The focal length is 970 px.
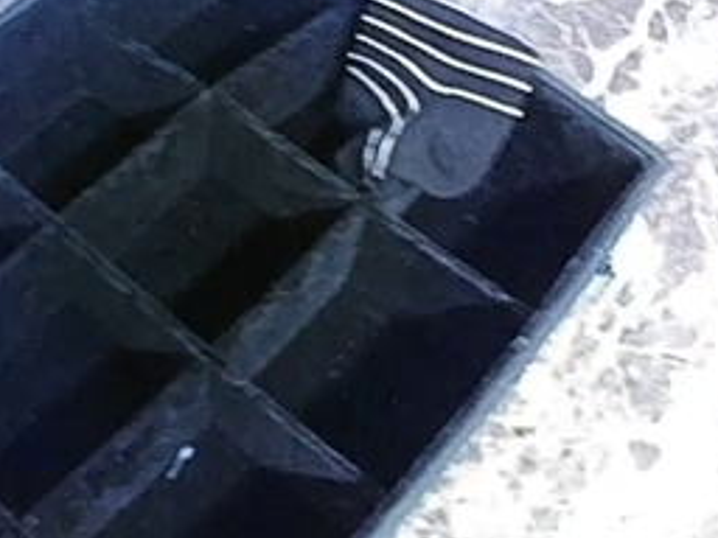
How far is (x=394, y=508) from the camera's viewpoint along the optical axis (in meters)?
0.28

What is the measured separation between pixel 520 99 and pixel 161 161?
14.5 centimetres

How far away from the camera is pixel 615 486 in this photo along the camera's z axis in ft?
1.23

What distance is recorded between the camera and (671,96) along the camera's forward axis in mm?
492

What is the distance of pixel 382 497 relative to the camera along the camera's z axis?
301mm

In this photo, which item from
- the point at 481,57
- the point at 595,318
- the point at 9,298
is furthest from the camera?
the point at 595,318

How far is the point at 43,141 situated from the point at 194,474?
0.16m

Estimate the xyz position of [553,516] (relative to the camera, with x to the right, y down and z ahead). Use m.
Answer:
(0.077, 0.096, 0.365)

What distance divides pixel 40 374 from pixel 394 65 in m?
0.19

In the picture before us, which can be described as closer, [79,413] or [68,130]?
[79,413]

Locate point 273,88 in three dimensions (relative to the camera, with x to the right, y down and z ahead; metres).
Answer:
(-0.035, -0.076, 0.399)

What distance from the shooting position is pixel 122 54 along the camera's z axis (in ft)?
1.25

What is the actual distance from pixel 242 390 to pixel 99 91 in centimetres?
16.7

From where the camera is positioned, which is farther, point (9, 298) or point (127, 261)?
point (127, 261)

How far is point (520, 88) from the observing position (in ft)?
1.25

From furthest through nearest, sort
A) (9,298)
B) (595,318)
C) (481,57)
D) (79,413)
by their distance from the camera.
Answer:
1. (595,318)
2. (481,57)
3. (79,413)
4. (9,298)

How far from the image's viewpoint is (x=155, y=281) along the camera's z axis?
1.236ft

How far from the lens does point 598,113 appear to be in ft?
1.22

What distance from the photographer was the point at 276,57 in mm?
390

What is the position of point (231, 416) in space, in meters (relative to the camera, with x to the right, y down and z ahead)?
(-0.044, 0.052, 0.333)

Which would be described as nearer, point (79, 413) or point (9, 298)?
point (9, 298)

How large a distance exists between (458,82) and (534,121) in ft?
0.12

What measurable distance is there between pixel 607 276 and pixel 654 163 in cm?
7.6
